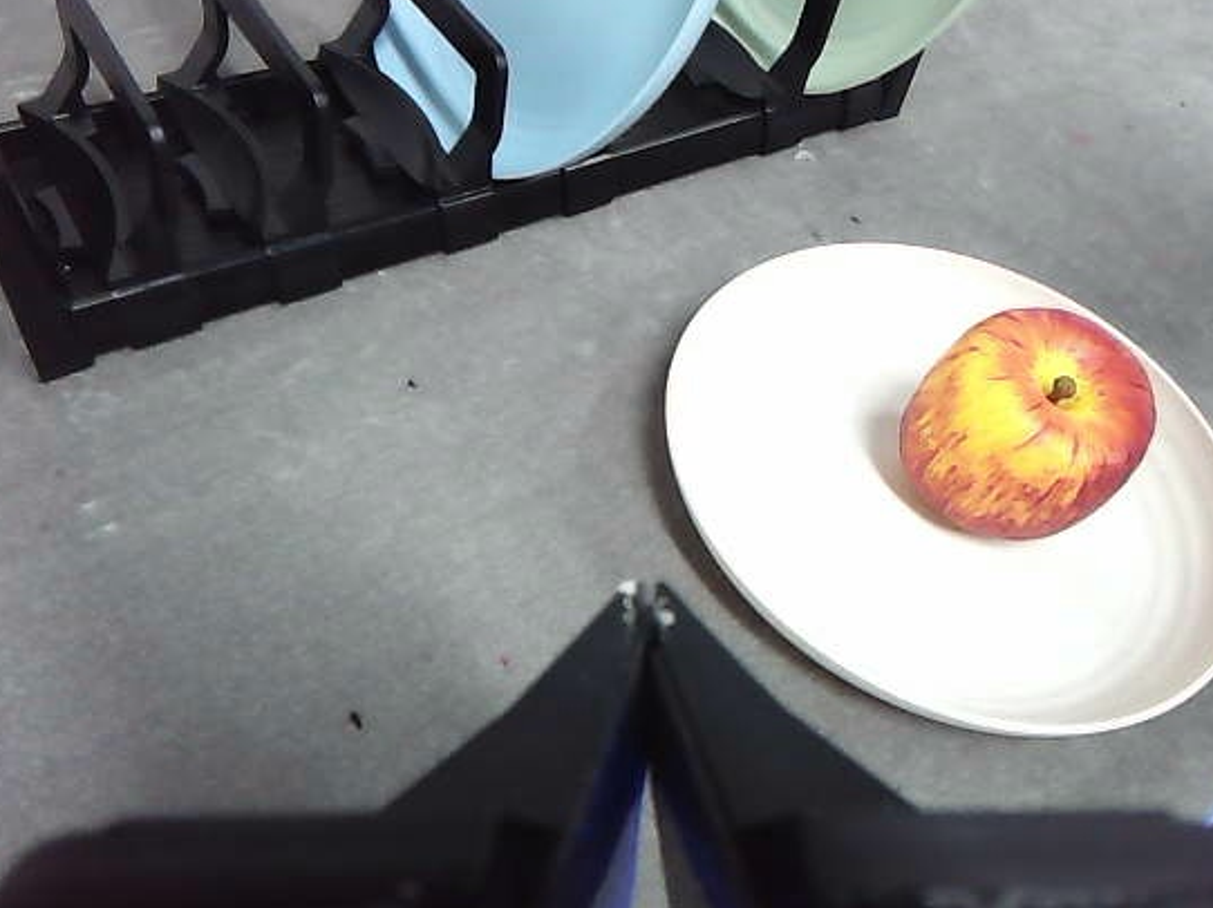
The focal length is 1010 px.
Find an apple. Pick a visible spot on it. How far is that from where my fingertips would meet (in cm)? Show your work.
Where the fingertips would meet: pixel (645, 617), depth ≈ 13.3 cm
Apple: pixel (1028, 423), depth ≈ 30.2 cm
Ahead = object depth - fingertip depth = 30.2 - 13.3 = 16.9 cm
Right of the fingertips ≈ 11.3 cm
Down from the fingertips ≈ -2.4 cm
Distance = √(ahead² + right² + down²) = √(16.9² + 11.3² + (-2.4)²) = 20.5 cm
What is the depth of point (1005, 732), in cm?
29.0
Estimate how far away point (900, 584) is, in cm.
32.8
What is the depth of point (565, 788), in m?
0.082
